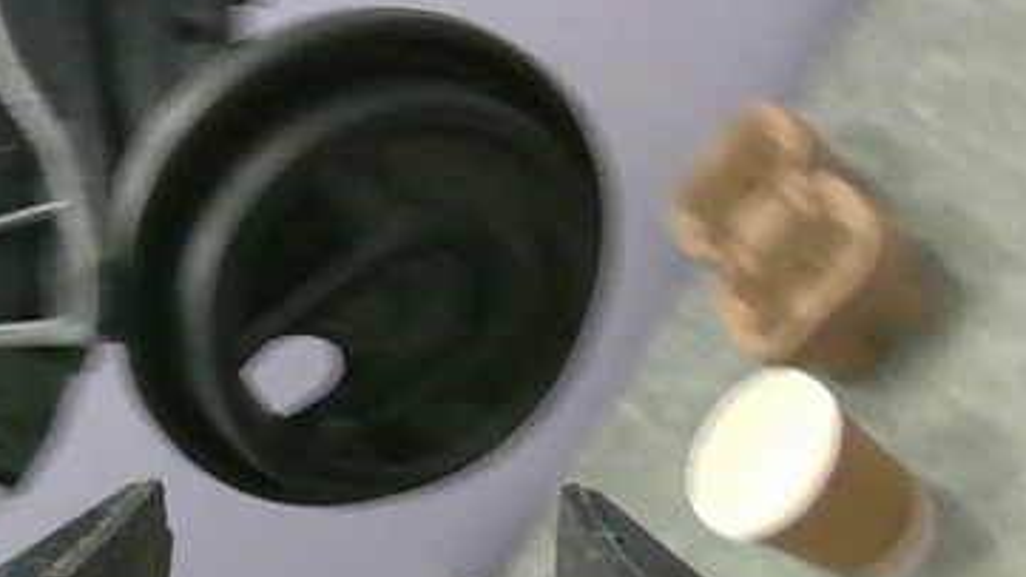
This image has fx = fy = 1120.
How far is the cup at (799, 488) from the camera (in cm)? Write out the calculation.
Physical size ~ 11.8 cm
Opposite edges: (717, 406), (886, 575)
Size in the image = sqrt((886 - 717)**2 + (575 - 406)**2) = 239 px
Distance from the camera = focal length * physical size / size in the image = 1120 * 11.8 / 239 = 55.3 cm
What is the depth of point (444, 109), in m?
0.17
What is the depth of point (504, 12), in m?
0.81
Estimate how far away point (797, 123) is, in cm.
69.8
